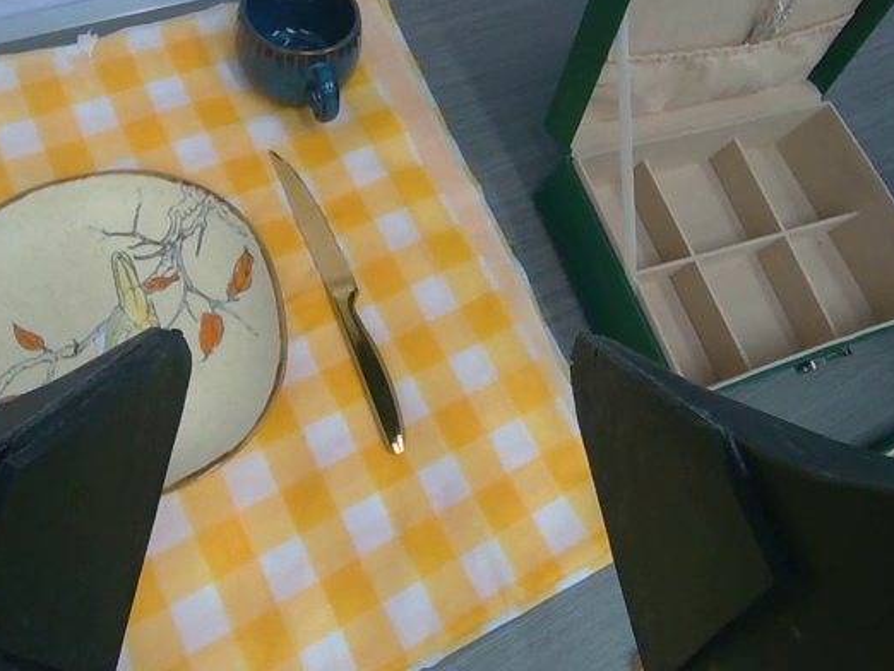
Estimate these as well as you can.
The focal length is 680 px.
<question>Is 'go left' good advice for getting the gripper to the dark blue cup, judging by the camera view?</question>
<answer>Yes.</answer>
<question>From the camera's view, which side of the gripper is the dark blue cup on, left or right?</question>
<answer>Left.</answer>
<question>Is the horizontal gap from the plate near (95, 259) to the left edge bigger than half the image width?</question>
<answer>No.</answer>
